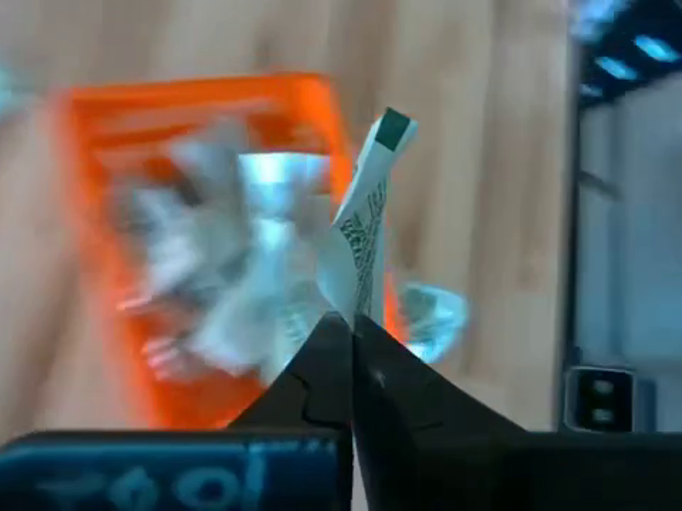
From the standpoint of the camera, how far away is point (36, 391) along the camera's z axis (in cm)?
17.8

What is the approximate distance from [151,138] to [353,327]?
0.132 m

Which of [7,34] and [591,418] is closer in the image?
[7,34]

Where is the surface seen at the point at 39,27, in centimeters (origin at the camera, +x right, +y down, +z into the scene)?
(-13.8, -10.4, 20.0)

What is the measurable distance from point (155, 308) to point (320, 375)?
0.131 meters

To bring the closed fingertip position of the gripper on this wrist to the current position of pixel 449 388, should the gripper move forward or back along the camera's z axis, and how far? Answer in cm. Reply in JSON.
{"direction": "back", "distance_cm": 3.8}

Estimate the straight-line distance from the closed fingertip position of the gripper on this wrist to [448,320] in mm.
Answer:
178

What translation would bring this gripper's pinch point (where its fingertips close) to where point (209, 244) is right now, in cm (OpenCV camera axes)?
(-5.7, -2.4, 7.6)

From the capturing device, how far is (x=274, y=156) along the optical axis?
19.5 cm

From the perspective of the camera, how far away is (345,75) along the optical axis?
0.284 metres

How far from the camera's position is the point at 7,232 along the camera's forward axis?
18.1 centimetres

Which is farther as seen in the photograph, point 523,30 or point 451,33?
point 523,30

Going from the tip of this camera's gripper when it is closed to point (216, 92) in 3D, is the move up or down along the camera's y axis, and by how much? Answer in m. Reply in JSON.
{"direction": "up", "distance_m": 0.087}

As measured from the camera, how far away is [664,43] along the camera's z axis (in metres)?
0.532

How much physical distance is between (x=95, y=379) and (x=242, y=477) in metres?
0.187

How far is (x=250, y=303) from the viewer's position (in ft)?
0.622

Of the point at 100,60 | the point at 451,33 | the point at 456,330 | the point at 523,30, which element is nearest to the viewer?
the point at 100,60

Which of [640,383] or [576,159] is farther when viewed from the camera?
[576,159]

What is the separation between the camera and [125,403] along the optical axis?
19.3cm

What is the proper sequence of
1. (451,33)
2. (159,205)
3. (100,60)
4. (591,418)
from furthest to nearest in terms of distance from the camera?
(451,33), (591,418), (100,60), (159,205)

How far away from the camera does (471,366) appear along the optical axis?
11.74 inches

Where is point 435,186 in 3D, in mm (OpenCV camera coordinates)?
(61, -45, 307)

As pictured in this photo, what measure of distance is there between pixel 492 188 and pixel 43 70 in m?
0.280

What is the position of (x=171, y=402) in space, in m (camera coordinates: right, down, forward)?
(-0.072, 0.062, 0.189)

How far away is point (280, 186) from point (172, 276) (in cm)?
5.8

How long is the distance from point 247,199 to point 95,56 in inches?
4.13

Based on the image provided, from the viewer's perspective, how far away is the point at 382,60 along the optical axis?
30.2 cm
